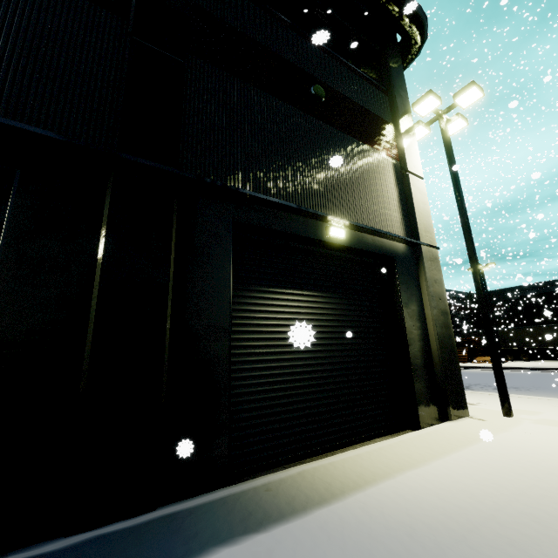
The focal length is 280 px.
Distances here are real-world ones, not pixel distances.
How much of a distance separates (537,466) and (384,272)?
452cm

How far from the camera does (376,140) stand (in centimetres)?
884

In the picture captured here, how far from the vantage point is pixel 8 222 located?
3568 millimetres

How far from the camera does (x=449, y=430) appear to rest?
21.0 ft

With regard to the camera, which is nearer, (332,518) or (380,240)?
(332,518)

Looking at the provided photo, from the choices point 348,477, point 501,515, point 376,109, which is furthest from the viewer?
point 376,109

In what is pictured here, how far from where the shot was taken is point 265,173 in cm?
606

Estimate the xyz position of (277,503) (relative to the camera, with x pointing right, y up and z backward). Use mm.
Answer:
(-17, -2862, -3557)

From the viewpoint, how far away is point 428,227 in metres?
8.91

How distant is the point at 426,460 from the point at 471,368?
84.5 ft

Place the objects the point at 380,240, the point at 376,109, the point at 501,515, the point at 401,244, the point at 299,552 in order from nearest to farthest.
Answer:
the point at 299,552 → the point at 501,515 → the point at 380,240 → the point at 401,244 → the point at 376,109

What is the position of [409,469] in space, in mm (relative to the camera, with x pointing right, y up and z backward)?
(2064, -3017, -4418)

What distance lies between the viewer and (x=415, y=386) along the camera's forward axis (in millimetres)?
7062

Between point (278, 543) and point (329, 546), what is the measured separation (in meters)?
0.50

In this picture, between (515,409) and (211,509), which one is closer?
(211,509)

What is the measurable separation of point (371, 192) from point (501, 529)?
23.8 feet

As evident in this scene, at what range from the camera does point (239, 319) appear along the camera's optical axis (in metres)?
5.31

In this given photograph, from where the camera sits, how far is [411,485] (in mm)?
3893

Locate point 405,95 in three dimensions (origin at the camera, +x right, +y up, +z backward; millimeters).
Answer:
(4689, 6784, -10312)

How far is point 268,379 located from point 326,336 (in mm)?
1739

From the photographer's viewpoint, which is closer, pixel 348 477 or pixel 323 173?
pixel 348 477

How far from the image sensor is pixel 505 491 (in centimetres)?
366

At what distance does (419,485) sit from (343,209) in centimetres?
572
